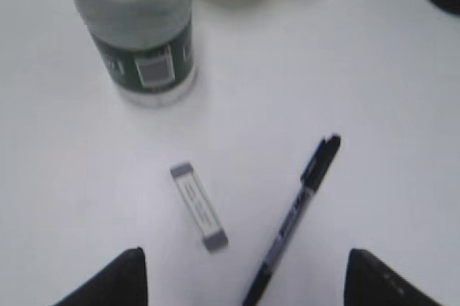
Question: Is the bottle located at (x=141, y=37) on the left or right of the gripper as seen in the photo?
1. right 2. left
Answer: 2. left

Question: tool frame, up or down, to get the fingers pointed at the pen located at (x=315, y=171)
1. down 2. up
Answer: 1. down

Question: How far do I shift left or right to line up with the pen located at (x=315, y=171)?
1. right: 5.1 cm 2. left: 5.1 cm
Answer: 1. right: 5.1 cm

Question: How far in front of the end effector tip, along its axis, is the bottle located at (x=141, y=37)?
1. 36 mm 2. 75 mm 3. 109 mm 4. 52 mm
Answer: 3. 109 mm

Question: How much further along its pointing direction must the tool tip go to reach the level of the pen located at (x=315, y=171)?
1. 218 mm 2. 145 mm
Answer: 2. 145 mm

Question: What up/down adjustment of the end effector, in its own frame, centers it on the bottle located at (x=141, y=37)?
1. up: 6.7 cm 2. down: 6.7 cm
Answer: 1. up: 6.7 cm

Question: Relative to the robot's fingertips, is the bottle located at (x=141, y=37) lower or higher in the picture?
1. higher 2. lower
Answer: 1. higher

